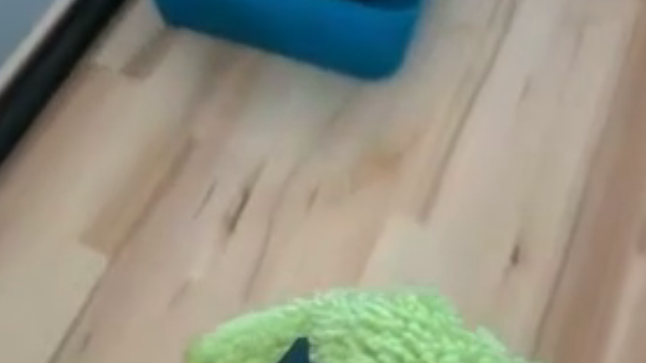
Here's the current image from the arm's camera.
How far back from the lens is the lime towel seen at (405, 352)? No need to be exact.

Approximately 4 inches.

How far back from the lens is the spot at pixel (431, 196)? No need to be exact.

Approximately 17 inches.

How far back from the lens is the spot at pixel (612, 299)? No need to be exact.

Approximately 16 inches.

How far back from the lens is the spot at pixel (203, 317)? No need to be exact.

Approximately 16 inches.

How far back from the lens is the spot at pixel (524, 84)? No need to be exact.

Approximately 19 inches.

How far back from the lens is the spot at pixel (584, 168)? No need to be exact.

Approximately 18 inches.

